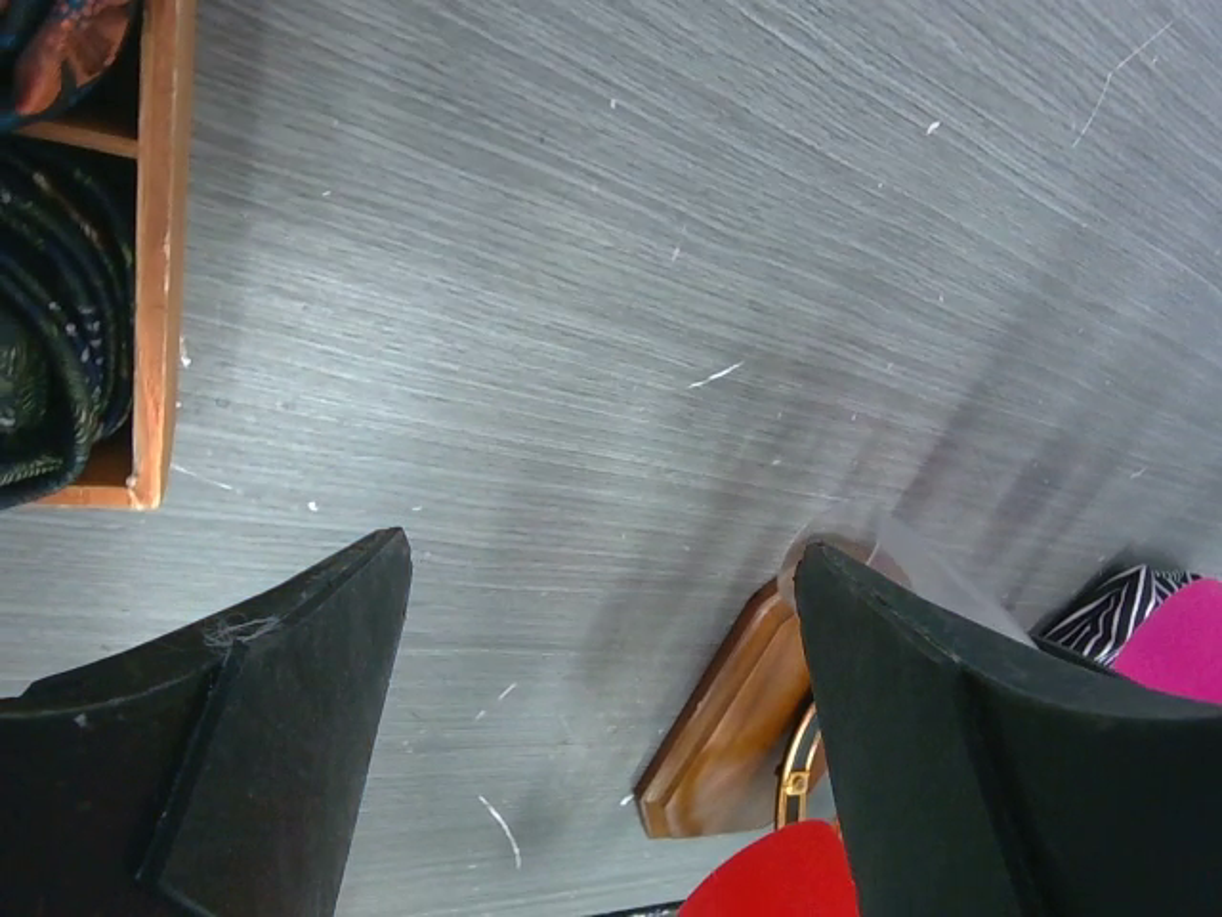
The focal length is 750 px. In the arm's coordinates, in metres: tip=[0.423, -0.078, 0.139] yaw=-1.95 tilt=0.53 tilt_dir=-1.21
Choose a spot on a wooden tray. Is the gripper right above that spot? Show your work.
Wooden tray: at (134, 119)
Going straight down, the gripper lands at: (454, 333)
Offset right in the picture ≈ -0.070 m
Offset up in the picture ≈ 0.073 m
Picture right, in the arm's axes = (cos(yaw), sin(yaw)) = (cos(-1.95), sin(-1.95)) = (-0.370, -0.929)
Picture up, in the arm's axes = (-sin(yaw), cos(yaw)) = (0.929, -0.370)
Move = offset right × picture right + offset up × picture up = -0.070 × (-0.370, -0.929) + 0.073 × (0.929, -0.370) = (0.094, 0.038) m
New position = tip + move = (0.423, -0.078) + (0.094, 0.038) = (0.517, -0.040) m
Length of the move = √(0.094² + 0.038²) = 0.101 m
Lined up (within 0.02 m)? 0.101 ≥ 0.02, so no
